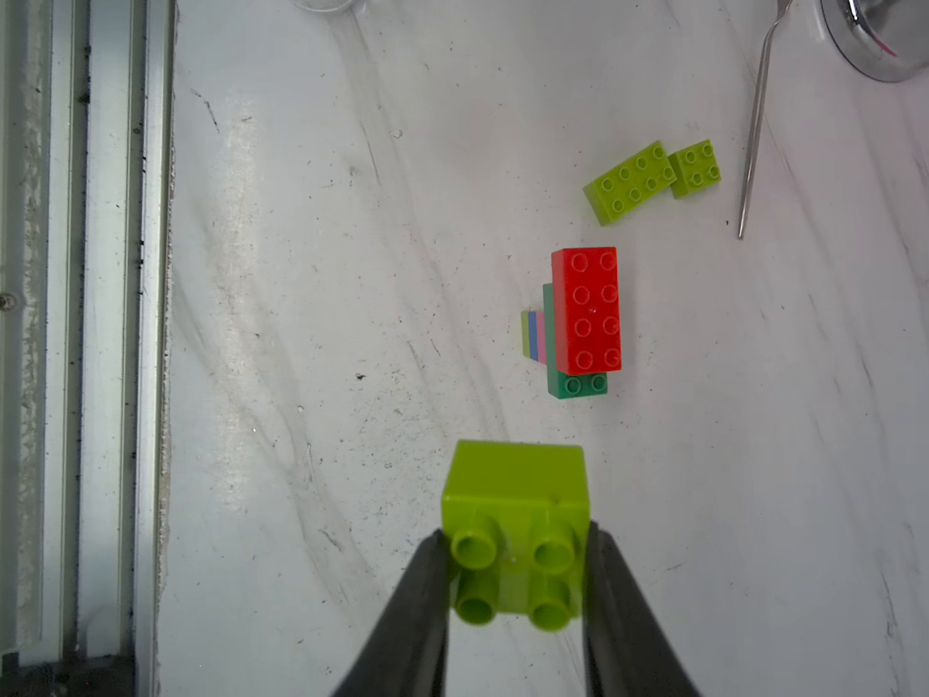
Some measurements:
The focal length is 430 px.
What horizontal-and-vertical displacement aligns the gripper with the small lime brick at (515, 497)?
0.000 m left and 0.015 m up.
